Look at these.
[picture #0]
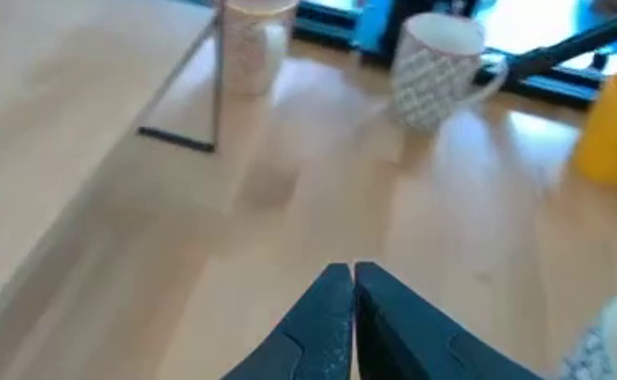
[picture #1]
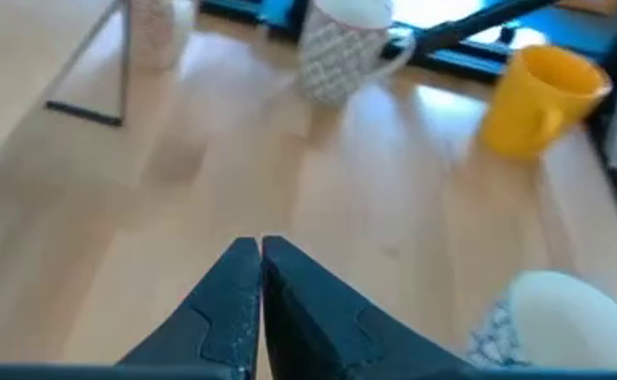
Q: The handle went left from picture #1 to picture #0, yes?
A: No
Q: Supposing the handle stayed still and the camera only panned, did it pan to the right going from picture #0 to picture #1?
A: Yes
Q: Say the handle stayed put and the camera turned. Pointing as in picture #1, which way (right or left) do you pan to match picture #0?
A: Left
